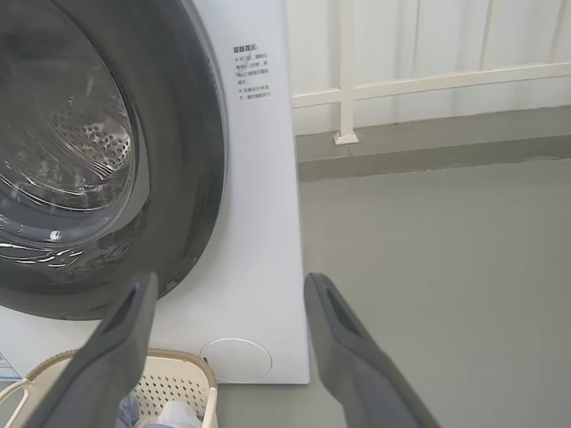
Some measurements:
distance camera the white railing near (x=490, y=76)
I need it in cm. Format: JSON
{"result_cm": 128.3}
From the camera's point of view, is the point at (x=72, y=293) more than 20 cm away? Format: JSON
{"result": true}
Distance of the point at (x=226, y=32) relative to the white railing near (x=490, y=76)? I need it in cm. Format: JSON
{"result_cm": 118.3}
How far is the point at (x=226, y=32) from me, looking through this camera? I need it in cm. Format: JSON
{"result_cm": 33.6}
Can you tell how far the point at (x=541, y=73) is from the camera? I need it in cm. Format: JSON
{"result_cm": 127.8}
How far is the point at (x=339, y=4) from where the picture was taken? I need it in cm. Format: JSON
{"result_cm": 118.6}
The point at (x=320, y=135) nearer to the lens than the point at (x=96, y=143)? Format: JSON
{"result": false}
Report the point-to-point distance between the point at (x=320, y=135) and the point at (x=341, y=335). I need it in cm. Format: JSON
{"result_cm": 136.5}
